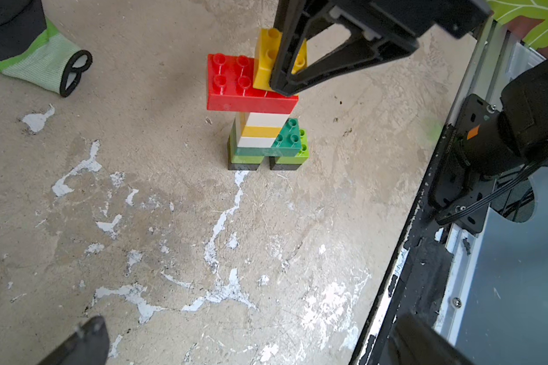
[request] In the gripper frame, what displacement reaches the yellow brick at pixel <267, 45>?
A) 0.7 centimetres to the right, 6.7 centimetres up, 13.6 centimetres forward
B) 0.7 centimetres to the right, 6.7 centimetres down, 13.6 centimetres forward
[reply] A
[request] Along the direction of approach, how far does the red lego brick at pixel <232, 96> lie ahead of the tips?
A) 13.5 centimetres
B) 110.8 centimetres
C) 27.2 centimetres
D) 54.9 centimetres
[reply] A
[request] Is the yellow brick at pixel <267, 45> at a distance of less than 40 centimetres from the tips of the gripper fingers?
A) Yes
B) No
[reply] A
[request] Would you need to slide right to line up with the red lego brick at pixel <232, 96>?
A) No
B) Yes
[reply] A
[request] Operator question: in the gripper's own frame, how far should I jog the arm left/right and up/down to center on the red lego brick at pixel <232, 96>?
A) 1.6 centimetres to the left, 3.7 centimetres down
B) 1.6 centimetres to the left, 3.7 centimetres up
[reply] B
